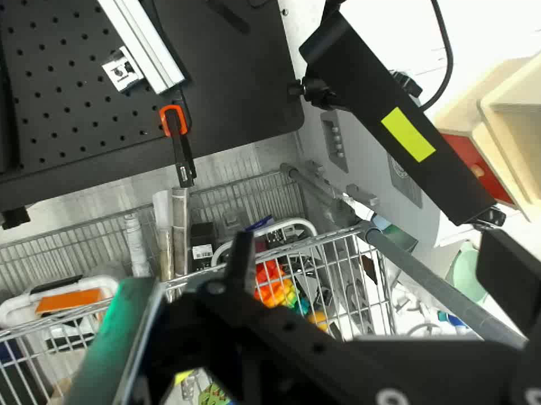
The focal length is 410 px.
I want to know how far pixel (280, 122) is from the camera. Answer in millimeters. about 586 mm
I want to know how far pixel (502, 259) is from the camera. Answer in millimeters. about 140 mm
I want to know how far pixel (80, 104) is from the camera. Answer in millimeters. about 538 mm
I want to know how far pixel (153, 123) is from the camera. Answer in millimeters. about 560 mm
I want to know how far pixel (258, 185) is from the camera. Answer in millimeters. about 1316 mm
I want to know how far pixel (345, 183) is from the camera. Answer in millimeters. about 913 mm
